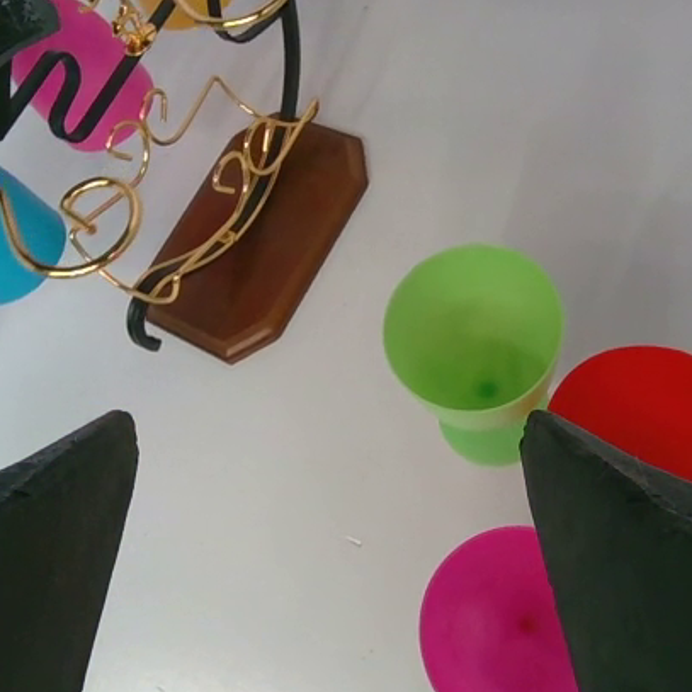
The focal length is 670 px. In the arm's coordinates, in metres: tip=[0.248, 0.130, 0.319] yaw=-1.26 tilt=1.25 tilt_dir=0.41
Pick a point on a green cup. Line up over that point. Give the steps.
Green cup: at (475, 317)
Where the gripper would land: (463, 529)
Offset right in the image: about 0.024 m
Offset up in the image: about 0.104 m
Image right, in the arm's axes = (cos(yaw), sin(yaw)) = (cos(-1.26), sin(-1.26)) = (0.306, -0.952)
Image up, in the arm's axes = (-sin(yaw), cos(yaw)) = (0.952, 0.306)
Move = offset right * image right + offset up * image up = 0.024 * (0.306, -0.952) + 0.104 * (0.952, 0.306) = (0.106, 0.009) m
Goal = tip + move = (0.248, 0.130) + (0.106, 0.009) = (0.354, 0.139) m
Distance to move = sqrt(0.106^2 + 0.009^2) = 0.106 m
Already lined up (within 0.02 m)? 0.106 >= 0.02, so no
